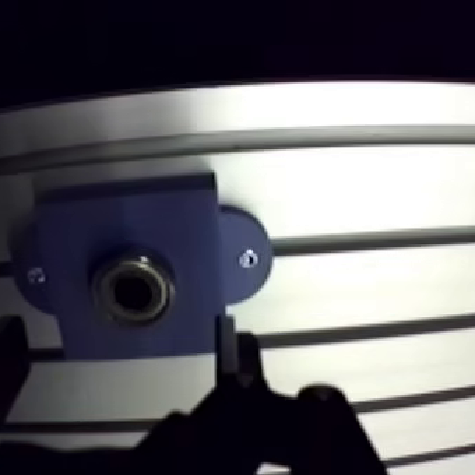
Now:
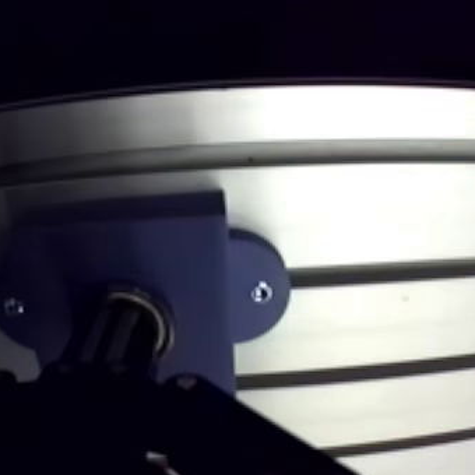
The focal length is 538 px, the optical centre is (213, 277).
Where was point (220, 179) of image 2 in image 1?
[211, 163]
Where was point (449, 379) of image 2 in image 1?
[420, 341]
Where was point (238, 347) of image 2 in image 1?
[230, 308]
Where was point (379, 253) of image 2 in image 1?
[348, 225]
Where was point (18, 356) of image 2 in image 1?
[41, 323]
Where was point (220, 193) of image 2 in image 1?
[211, 175]
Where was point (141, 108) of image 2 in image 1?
[145, 104]
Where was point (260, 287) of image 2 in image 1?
[248, 254]
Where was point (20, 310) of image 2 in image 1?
[41, 279]
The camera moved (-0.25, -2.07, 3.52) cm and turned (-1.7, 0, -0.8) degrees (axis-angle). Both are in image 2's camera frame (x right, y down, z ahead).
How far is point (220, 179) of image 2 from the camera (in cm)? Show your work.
Match in image 1: (211, 163)
Lens distortion: small
With the camera's turn undone = (211, 163) rotated by (1.7, 0, 0.8) degrees = (213, 146)
Parallax in y = 146 − 179 = -33 px
Pixels from centre = 146 − 277 = -131 px
Depth = (focal length × move down − pixels from centre × move ahead) ÷ parallax = (538 × (-2.07) − (-131) × 3.52) ÷ (-33) = (-1113.66 − (-461.12)) ÷ (-33) = -652.54 ÷ (-33) = 19.8 cm
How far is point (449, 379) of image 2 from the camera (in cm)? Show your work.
Match in image 1: (420, 341)
Lens distortion: too large to triangulate
Depth by eye ≈ 23.4 cm
